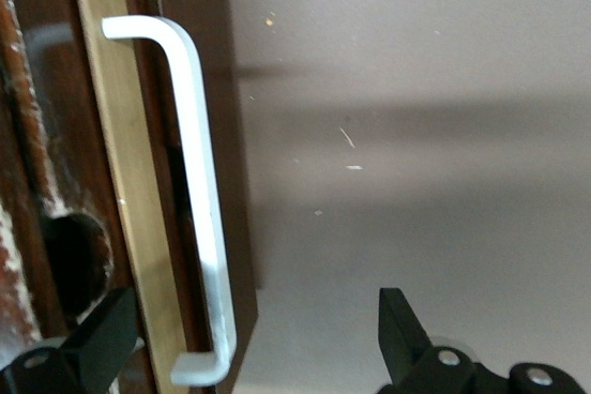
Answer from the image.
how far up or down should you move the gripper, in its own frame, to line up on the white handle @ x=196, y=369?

4.1 cm down

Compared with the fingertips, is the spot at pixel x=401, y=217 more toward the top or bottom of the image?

top

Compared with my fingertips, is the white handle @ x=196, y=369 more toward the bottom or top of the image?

bottom

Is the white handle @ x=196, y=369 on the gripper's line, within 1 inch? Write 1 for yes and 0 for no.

0

